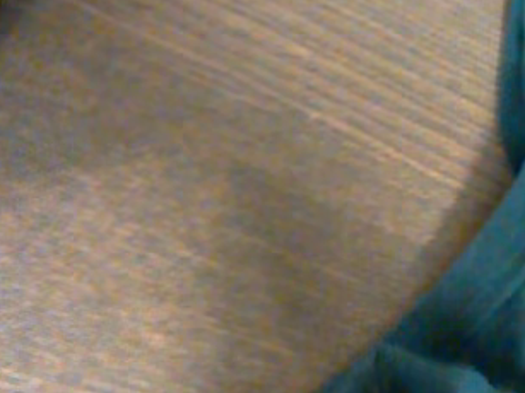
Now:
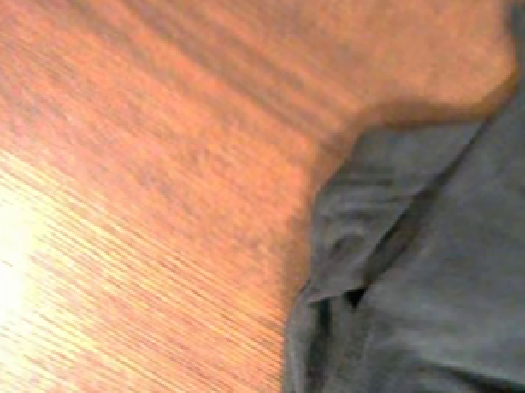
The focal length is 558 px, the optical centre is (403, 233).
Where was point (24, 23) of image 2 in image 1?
out of view
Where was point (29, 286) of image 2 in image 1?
out of view
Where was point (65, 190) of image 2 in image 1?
out of view
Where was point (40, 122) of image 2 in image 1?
out of view
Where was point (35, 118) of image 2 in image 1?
out of view
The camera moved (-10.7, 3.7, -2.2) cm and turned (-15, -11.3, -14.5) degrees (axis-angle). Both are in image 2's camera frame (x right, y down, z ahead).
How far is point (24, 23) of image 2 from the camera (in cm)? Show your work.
In image 1: out of view, so can't triangulate
Depth by eye ≈ 18.9 cm
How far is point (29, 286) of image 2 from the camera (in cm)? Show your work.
In image 1: out of view, so can't triangulate
Depth by eye ≈ 20.0 cm
